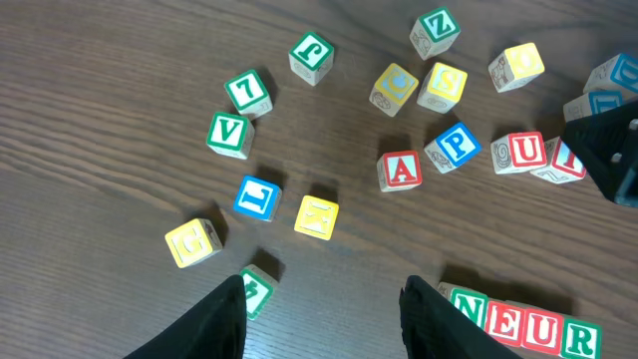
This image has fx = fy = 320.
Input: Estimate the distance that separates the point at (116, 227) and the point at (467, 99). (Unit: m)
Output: distance from the point at (116, 227) to the point at (467, 99) is roughly 0.347m
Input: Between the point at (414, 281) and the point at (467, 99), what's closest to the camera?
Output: Depth-wise, of the point at (414, 281) and the point at (467, 99), the nearer is the point at (414, 281).
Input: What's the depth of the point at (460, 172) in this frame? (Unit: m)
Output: From the lens, the point at (460, 172) is about 0.301m away.
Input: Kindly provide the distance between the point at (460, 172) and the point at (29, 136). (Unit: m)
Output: The actual distance between the point at (460, 172) and the point at (29, 136) is close to 0.403m.
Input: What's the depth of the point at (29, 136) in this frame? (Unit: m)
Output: The distance between the lens and the point at (29, 136) is 0.299m.
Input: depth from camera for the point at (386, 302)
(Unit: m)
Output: Measured from the camera, the point at (386, 302) is 0.281m away.
